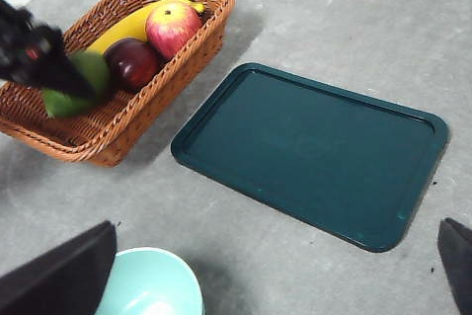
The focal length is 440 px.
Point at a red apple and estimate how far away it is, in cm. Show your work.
Position in the image: (176, 27)
Edges: (151, 44), (190, 6)
Size in pixels = sqrt((190 - 151)**2 + (44 - 6)**2) = 54 px
Real size ~ 6.7 cm
Distance = focal length * real size / size in pixels = 440 * 6.7 / 54 = 54.6 cm
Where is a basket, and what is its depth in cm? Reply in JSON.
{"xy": [195, 40], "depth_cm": 52.1}
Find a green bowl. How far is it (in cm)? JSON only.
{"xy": [145, 311], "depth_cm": 38.9}
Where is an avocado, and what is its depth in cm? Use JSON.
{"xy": [97, 70], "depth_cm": 51.2}
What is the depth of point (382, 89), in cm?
50.6
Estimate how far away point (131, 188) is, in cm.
48.0
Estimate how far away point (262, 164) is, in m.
0.47
